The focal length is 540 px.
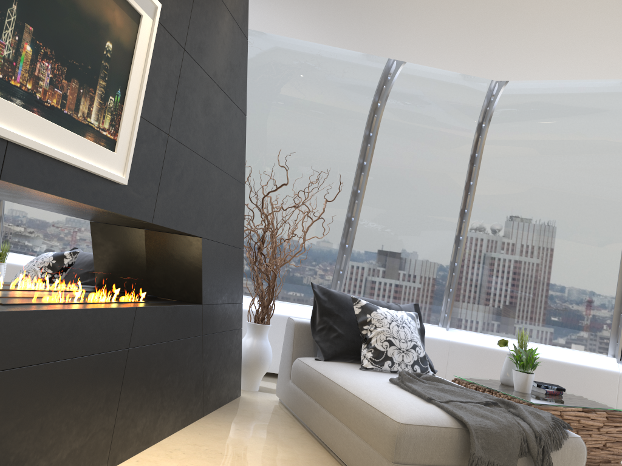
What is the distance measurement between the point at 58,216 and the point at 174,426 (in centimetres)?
144

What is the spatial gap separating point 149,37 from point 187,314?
1.54 m

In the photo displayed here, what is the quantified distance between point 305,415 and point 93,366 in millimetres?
1812

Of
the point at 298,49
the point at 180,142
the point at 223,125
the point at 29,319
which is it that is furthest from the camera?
the point at 298,49

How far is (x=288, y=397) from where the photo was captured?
4.09 m

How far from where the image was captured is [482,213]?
5.78 metres

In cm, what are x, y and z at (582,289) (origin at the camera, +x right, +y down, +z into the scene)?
(275, 58, 546)

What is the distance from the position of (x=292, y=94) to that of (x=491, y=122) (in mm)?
2073

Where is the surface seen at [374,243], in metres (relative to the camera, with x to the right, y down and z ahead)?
(0.69, 0.12, 5.85)

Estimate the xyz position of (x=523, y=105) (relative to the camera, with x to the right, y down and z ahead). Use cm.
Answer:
(210, -127, 533)

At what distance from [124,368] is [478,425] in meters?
1.71

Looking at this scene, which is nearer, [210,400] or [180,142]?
[180,142]

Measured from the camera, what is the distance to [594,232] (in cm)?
535

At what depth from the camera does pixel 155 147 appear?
250 centimetres

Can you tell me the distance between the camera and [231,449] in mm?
3037

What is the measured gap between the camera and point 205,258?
326 centimetres

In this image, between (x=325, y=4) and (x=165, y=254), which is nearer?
(x=165, y=254)

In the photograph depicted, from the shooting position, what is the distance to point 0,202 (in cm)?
213

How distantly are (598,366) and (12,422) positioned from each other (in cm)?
495

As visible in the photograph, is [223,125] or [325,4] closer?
[223,125]

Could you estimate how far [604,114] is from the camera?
16.7 feet

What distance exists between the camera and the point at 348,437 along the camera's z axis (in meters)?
2.99

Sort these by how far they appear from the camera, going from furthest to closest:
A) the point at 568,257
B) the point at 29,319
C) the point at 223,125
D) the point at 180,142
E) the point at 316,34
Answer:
the point at 568,257, the point at 316,34, the point at 223,125, the point at 180,142, the point at 29,319
